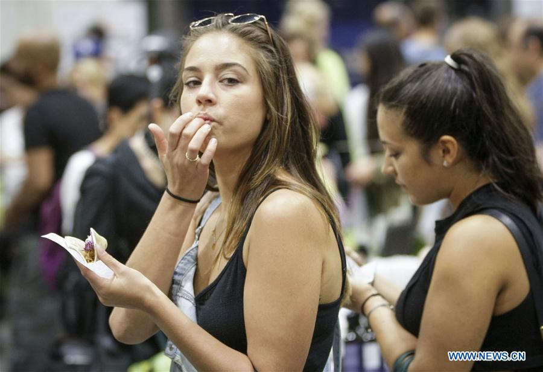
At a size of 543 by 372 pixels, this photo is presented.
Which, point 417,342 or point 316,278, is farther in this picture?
point 417,342

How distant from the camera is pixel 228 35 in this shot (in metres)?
2.22

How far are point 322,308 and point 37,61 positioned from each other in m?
4.19

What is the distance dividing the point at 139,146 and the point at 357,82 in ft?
24.0

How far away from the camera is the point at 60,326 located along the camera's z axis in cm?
527

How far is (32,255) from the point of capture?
210 inches

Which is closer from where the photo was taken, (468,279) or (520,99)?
(468,279)

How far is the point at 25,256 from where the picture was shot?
534 centimetres

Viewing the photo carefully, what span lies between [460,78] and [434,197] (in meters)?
0.38

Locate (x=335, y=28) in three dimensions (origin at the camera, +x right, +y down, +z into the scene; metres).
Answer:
(1.13, -2.76, 13.75)

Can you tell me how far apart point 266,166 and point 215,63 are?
317 mm

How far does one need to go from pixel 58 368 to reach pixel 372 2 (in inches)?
433

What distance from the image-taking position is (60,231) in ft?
15.7

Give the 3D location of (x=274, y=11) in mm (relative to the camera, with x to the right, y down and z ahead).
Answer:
(59, -3110, 14023)

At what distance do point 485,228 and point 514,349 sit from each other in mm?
366

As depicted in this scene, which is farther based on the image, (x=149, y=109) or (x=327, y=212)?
(x=149, y=109)

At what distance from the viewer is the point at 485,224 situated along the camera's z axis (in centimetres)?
228

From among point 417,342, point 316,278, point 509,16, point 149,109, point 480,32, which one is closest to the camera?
point 316,278

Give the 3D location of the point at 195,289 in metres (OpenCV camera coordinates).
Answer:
(-0.22, 0.30, 2.24)

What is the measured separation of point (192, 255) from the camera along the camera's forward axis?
2.31 metres

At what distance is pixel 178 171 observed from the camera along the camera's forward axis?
6.80ft

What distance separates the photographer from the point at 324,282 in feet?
6.87

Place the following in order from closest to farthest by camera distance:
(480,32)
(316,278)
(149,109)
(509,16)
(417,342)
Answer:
(316,278)
(417,342)
(149,109)
(480,32)
(509,16)
